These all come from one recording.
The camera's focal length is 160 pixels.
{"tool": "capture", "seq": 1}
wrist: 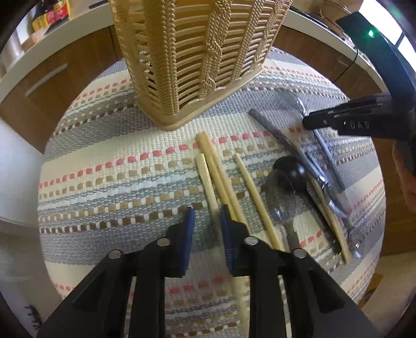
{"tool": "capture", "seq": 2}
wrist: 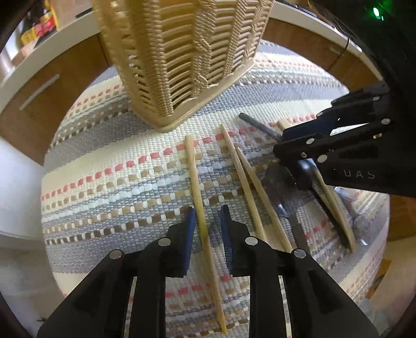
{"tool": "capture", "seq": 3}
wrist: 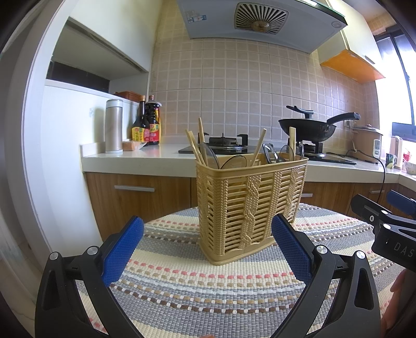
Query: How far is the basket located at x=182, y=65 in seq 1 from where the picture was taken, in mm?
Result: 91 mm
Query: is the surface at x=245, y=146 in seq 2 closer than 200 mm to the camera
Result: yes
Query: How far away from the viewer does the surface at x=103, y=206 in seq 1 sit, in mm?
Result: 121 mm
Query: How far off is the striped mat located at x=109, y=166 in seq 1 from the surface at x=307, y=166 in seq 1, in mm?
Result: 206 mm
